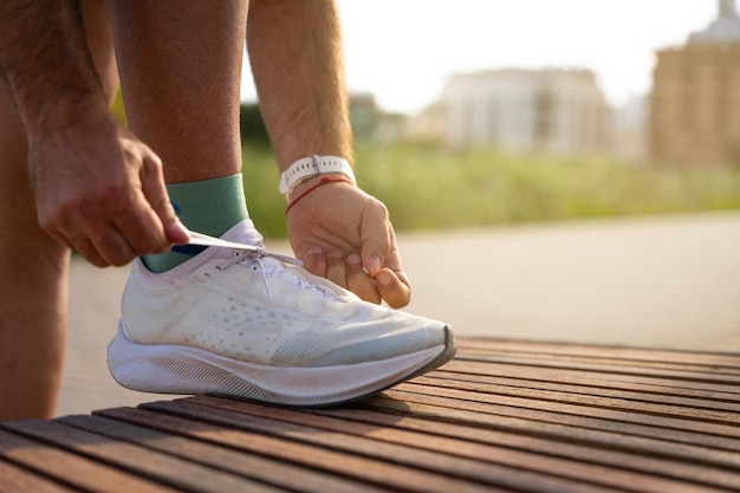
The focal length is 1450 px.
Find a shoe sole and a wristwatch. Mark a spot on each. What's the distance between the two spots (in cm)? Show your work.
Shoe sole: pixel (261, 377), depth ≈ 120.8 cm
Wristwatch: pixel (313, 170), depth ≈ 143.1 cm
Offset in the image plane ≈ 18.7 cm
Depth offset = 143.1 - 120.8 = 22.3 cm
Straight-line distance = √(offset in the image plane² + depth offset²) = √(18.7² + 22.3²) = 29.1 cm
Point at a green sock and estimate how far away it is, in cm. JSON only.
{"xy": [202, 214], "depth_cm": 124.0}
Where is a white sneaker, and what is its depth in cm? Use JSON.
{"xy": [264, 333], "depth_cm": 120.3}
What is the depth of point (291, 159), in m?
1.463
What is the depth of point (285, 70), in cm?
149.0
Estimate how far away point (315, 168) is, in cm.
143.2
